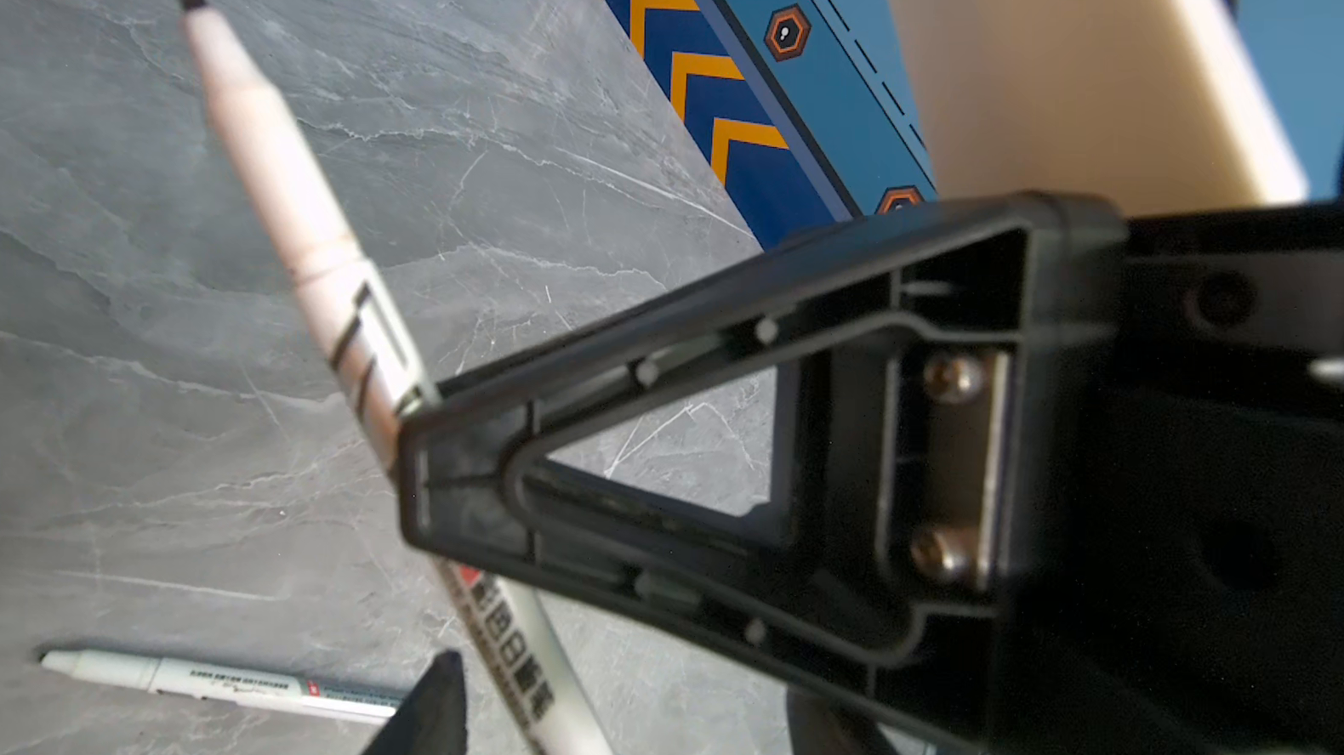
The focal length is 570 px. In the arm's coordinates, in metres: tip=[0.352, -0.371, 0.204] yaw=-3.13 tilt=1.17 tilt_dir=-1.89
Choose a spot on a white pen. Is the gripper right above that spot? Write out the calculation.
White pen: at (277, 180)
Spot straight below the gripper: (633, 678)
Error right in the picture ≈ -0.071 m
Error up in the picture ≈ 0.041 m
Picture right, in the arm's axes = (cos(yaw), sin(yaw)) = (cos(-3.13), sin(-3.13)) = (-1.000, -0.012)
Picture up, in the arm's axes = (-sin(yaw), cos(yaw)) = (0.012, -1.000)
Move = error right · picture right + error up · picture up = -0.071 · (-1.000, -0.012) + 0.041 · (0.012, -1.000) = (0.071, -0.040) m
New position = tip + move = (0.352, -0.371) + (0.071, -0.040) = (0.423, -0.411) m
Length of the move = √(0.071² + (-0.040)²) = 0.081 m
Lined up (within 0.02 m)? 0.081 ≥ 0.02, so no
